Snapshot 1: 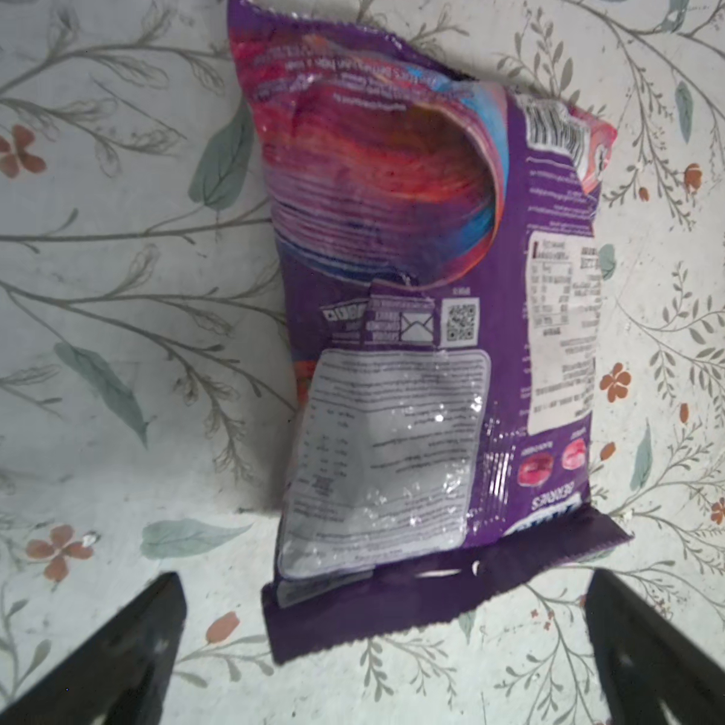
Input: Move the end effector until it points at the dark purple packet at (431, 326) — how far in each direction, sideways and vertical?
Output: Adjust 1.3 centimetres right and 4.9 centimetres up.
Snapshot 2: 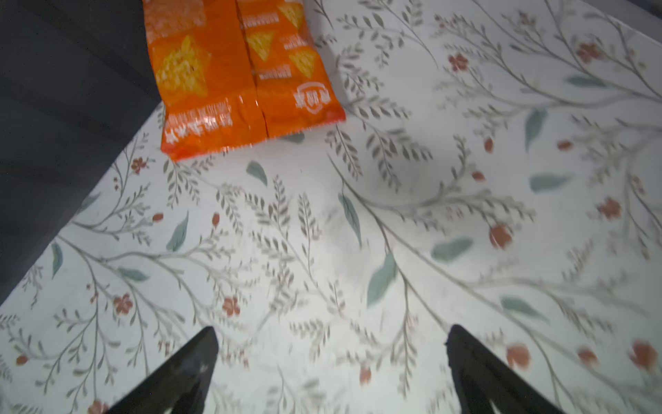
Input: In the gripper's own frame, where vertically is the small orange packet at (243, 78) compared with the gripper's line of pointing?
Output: Nudge it 9.0 centimetres up.
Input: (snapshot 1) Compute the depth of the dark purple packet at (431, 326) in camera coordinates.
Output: The dark purple packet at (431, 326) sits about 10.4 centimetres away.
